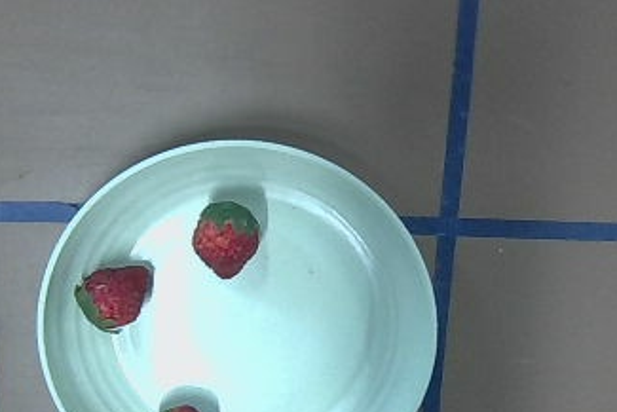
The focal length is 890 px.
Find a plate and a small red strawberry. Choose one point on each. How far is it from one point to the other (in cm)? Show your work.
Plate: pixel (304, 354), depth: about 46.7 cm
Small red strawberry: pixel (224, 236), depth: about 41.6 cm
Gap across the image: about 6.7 cm
Depth gap = 46.7 - 41.6 = 5.1 cm
Straight-line distance = sqrt(gap across the image^2 + depth gap^2) = sqrt(6.7^2 + 5.1^2) = 8.4 cm
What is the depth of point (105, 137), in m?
0.433
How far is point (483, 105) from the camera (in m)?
0.439
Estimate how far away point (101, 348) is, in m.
0.454
